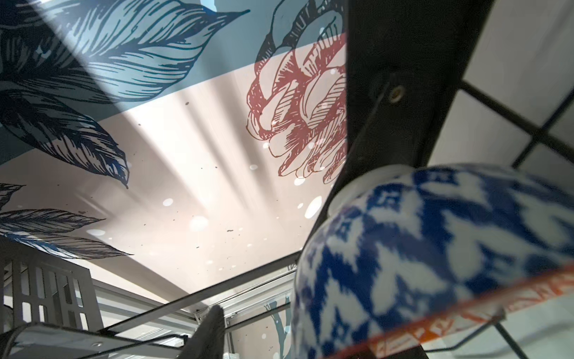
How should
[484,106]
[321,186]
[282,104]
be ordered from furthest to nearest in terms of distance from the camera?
[321,186]
[282,104]
[484,106]

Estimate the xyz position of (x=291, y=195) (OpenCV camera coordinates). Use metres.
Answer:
(0.007, 0.024, 0.394)

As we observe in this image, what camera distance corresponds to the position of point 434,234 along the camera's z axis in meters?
0.057

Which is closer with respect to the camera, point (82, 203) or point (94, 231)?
point (82, 203)

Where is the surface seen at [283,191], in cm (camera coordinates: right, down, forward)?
(-0.7, 1.9, 38.1)

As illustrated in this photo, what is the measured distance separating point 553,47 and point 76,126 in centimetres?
30.5

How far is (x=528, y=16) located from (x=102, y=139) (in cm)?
29.8

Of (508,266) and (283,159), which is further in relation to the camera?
(283,159)

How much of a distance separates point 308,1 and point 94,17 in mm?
162

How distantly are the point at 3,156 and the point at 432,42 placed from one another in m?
0.338

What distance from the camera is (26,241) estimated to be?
0.936 feet

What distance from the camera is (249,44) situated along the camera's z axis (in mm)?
210

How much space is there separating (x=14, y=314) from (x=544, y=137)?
32.8 centimetres

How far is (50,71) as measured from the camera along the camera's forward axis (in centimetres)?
17.6

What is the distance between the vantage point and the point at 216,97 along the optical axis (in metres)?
0.236

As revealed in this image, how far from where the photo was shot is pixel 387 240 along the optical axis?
0.202ft

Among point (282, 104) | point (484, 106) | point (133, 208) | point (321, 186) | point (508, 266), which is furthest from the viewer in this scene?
point (321, 186)

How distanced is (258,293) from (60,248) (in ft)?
1.445

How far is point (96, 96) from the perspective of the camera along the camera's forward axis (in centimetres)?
20.0

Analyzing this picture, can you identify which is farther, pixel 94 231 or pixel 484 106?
pixel 94 231

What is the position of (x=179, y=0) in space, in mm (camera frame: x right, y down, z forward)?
(-81, -124, 173)

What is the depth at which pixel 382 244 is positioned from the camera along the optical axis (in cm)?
6.2

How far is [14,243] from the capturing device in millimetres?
216
